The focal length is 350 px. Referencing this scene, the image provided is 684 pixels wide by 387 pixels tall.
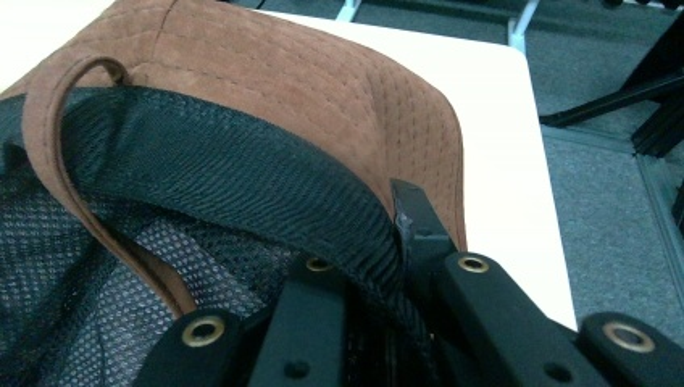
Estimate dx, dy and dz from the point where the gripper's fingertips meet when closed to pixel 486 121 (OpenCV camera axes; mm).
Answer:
(129, -74, 220)

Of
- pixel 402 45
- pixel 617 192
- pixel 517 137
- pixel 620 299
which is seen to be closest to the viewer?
pixel 517 137

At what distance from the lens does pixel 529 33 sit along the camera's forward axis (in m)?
1.576

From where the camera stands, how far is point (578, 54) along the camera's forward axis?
1.496 m

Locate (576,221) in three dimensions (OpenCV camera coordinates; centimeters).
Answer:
(67.5, 8.2, 100.0)

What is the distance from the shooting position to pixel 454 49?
401 mm

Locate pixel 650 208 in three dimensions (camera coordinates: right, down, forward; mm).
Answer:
(923, 47, 1038)

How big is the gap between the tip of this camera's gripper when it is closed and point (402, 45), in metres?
0.342

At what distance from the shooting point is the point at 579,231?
98.1 centimetres

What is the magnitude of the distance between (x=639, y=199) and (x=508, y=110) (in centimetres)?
103.5

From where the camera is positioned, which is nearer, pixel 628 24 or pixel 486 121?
pixel 486 121

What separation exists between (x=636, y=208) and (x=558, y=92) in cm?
52.3

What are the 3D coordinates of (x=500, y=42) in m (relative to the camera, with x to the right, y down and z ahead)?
(0.694, -0.655, 1.516)

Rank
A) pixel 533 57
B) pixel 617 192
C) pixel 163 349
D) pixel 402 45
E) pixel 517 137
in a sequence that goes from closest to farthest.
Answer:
pixel 163 349
pixel 517 137
pixel 402 45
pixel 617 192
pixel 533 57

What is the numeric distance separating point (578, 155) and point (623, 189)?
16.2cm

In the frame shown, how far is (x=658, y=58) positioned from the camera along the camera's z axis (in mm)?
1014

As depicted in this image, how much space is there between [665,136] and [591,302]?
63.3 centimetres

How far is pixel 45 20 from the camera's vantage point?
40.4 centimetres

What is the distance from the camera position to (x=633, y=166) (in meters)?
1.131

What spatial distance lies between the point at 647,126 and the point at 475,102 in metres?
1.155

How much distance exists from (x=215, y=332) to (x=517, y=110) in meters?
0.360

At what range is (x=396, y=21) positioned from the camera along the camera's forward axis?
5.213 feet

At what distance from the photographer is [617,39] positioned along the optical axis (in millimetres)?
1583

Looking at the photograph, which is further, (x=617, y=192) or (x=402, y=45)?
(x=617, y=192)

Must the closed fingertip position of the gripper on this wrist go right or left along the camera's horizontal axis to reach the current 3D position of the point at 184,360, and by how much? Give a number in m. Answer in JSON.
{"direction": "left", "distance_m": 0.032}

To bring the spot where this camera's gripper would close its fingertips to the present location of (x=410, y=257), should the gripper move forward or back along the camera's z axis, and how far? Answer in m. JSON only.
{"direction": "back", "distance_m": 0.034}

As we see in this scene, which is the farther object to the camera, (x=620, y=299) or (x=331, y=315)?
(x=620, y=299)
